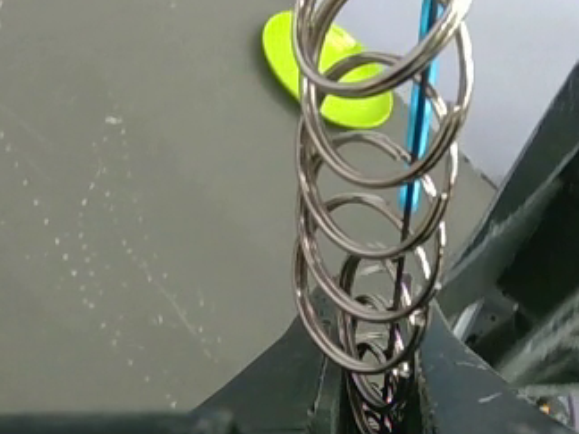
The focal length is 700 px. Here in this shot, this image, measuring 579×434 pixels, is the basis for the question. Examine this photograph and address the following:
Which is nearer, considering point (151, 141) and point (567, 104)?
point (567, 104)

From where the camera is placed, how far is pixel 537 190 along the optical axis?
242mm

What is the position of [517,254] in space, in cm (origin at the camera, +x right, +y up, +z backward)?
(8.7, -1.4, -26.0)

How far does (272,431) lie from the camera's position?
0.07m

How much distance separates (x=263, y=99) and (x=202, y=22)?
96mm

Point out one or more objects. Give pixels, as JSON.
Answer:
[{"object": "ring chain", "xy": [388, 133]}]

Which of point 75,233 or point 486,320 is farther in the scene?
point 75,233

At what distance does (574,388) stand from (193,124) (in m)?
0.40

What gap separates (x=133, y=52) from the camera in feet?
1.94

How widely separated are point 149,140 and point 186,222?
7.5 centimetres

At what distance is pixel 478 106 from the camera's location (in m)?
0.79

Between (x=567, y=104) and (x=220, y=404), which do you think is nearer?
(x=220, y=404)

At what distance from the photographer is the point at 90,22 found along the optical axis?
1.921 feet

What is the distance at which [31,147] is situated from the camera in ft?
1.60

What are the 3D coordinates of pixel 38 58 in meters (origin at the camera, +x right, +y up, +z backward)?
(-0.184, 0.118, -0.536)

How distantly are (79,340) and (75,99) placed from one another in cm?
19.3

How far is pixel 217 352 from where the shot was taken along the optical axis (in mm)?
469

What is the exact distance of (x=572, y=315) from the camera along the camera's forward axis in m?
0.22
